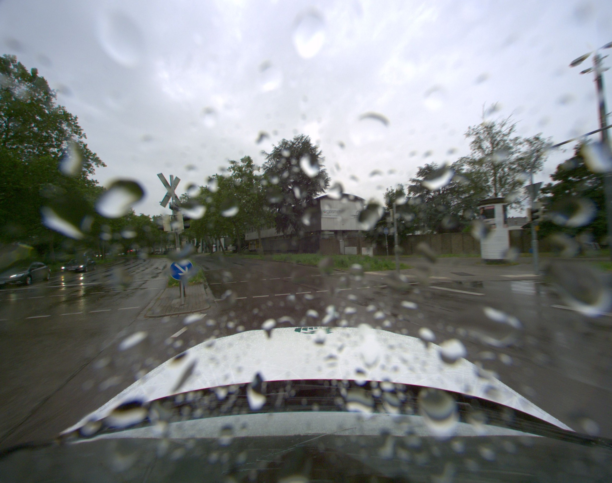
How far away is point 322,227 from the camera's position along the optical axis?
3519 centimetres

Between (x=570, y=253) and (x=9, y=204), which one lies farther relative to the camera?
(x=9, y=204)

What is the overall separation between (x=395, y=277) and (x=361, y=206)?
31064mm

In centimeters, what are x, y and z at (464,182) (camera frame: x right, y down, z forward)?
(1374, -506, 2046)

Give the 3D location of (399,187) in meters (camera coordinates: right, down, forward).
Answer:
(10.10, -5.83, 25.87)

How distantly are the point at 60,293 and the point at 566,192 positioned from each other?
32.2 metres

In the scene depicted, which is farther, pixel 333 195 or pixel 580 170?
pixel 333 195

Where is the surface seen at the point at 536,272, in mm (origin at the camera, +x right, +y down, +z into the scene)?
(9565, 1368, 9677)

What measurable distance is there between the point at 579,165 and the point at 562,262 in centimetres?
919

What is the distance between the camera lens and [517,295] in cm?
617

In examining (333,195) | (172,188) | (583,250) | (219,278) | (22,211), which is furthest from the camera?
(333,195)

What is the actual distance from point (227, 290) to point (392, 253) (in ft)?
82.5

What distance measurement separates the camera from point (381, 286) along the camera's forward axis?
815 cm

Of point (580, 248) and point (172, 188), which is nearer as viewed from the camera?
point (172, 188)

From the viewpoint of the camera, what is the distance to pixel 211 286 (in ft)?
21.8

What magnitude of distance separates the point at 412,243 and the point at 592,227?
1373 cm

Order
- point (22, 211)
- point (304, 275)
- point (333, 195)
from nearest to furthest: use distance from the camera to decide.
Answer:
point (304, 275)
point (22, 211)
point (333, 195)

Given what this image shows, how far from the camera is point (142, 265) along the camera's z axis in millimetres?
6021

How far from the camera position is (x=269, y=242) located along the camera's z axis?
2164 inches

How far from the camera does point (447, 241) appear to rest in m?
25.4

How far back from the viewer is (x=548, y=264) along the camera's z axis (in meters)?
13.4

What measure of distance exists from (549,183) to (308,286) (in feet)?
79.4

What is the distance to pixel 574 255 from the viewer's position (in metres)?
17.3
